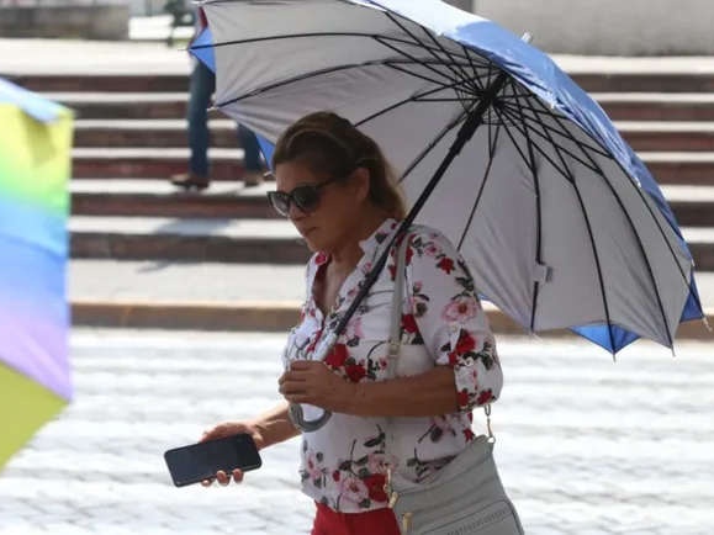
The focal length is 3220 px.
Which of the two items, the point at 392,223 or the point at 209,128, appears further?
the point at 209,128

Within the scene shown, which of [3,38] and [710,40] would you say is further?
[3,38]

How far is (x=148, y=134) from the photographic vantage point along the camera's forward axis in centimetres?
3086

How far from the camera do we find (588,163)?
7216 millimetres

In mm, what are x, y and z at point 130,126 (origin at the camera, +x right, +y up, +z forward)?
(-2198, 1368, 31247)

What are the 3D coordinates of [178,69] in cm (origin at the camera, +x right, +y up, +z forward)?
(-197, 218, 3561)

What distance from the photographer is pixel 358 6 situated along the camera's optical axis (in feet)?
24.4

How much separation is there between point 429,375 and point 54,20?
53.0 meters

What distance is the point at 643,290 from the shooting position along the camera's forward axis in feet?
24.0

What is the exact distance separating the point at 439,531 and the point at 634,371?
1223cm

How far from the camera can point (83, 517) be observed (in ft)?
41.7

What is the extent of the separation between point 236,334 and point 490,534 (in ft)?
48.4

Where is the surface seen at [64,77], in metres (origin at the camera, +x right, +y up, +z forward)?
(-3.08, 2.01, 33.99)

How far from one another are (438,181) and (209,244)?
1770cm

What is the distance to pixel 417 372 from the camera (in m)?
6.34

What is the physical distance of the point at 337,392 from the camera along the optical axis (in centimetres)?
626

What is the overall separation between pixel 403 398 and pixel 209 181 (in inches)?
847

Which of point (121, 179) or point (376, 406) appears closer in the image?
point (376, 406)

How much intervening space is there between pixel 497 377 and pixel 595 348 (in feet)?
44.7

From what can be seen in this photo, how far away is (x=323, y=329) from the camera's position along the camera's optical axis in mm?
6649

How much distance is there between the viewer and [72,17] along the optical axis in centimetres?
5878

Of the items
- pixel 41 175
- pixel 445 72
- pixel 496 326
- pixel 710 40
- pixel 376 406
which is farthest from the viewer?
pixel 710 40

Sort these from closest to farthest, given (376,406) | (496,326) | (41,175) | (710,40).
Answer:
(41,175) < (376,406) < (496,326) < (710,40)
